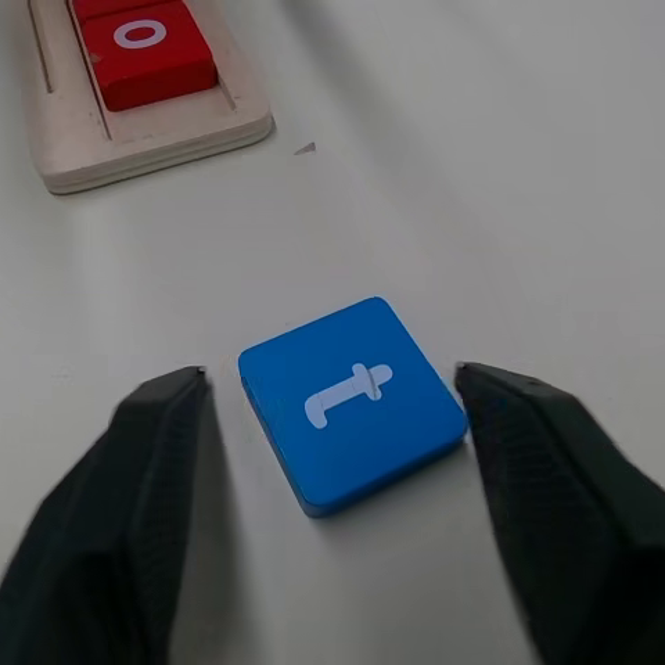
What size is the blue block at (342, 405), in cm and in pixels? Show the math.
True size ~ 3.3 cm
Opposite edges: (269, 441), (430, 363)
Size in pixels = sqrt((430 - 269)**2 + (441 - 363)**2) = 179 px
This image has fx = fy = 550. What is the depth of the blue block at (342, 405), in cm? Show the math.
Depth = focal length * true size / size in pixels = 550 * 3.3 / 179 = 10.1 cm
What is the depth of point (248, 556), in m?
0.097
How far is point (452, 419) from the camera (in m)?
0.097
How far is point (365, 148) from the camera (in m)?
0.153
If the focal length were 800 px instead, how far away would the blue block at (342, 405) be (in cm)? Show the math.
Depth = focal length * true size / size in pixels = 800 * 3.3 / 179 = 14.7 cm
